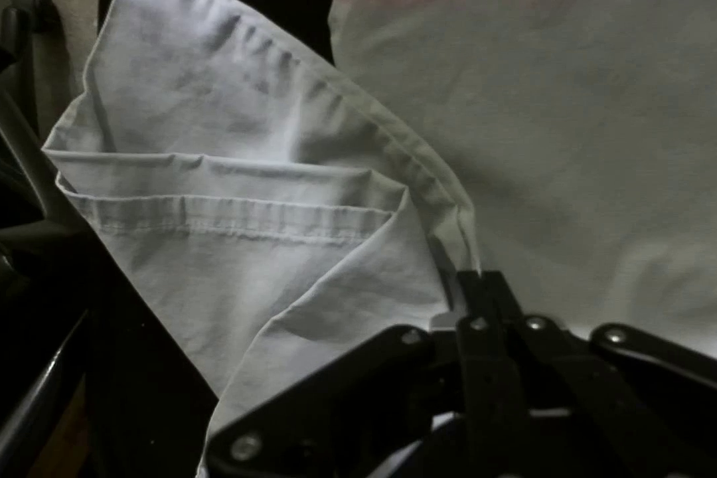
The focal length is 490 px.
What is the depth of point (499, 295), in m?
0.148
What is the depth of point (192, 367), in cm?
23.6
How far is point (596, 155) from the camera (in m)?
0.202
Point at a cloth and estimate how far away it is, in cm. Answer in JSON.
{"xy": [263, 194], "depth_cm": 20.2}
